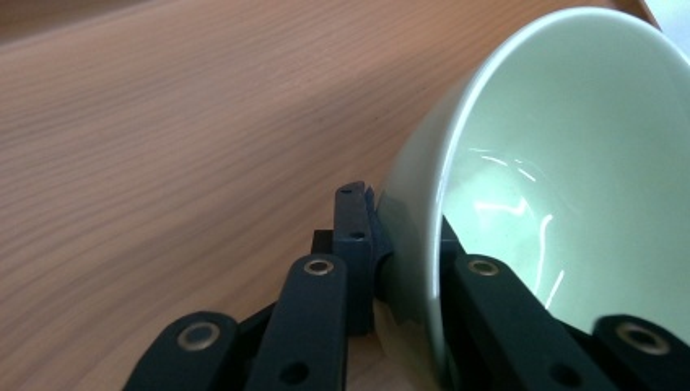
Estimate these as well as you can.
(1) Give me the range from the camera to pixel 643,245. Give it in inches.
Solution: 4.2 inches
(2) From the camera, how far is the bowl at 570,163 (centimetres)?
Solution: 11.9 centimetres
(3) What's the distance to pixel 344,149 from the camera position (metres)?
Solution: 0.138 metres
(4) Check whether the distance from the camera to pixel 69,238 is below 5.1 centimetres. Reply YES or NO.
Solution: NO
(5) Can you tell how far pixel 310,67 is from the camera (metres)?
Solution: 0.139 metres
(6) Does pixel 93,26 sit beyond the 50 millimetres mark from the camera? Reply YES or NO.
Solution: YES
